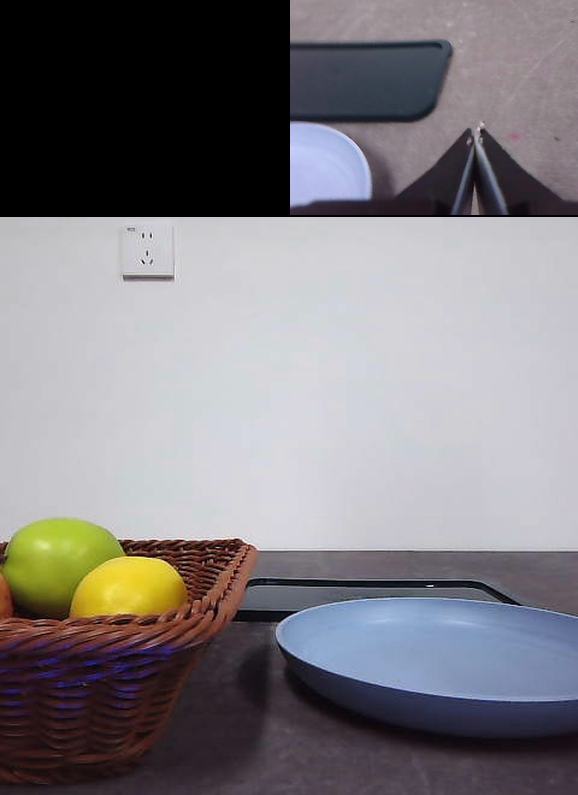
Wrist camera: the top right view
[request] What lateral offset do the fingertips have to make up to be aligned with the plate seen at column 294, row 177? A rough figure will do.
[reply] 16 centimeters left
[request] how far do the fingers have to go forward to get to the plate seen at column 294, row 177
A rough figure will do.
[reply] 13 centimeters
